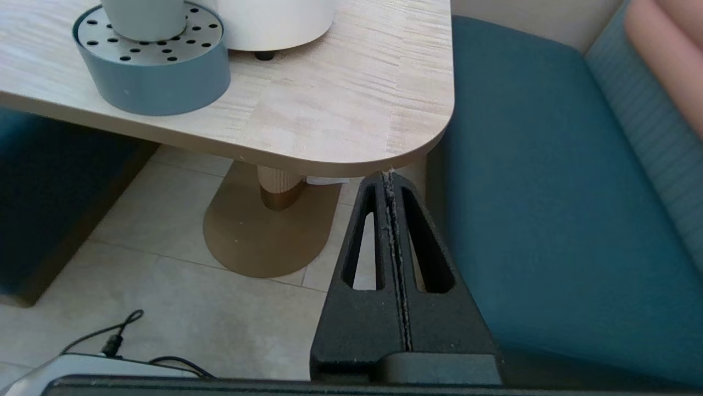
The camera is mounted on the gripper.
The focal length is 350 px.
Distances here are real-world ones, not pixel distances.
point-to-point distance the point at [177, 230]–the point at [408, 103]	89.7cm.
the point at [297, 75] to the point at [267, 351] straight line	71.8cm.
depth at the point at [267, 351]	86.9cm.
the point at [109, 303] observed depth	89.3cm.
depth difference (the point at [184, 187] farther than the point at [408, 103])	76.1cm.
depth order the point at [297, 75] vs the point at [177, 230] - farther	The point at [177, 230].
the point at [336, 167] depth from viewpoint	30.9cm.
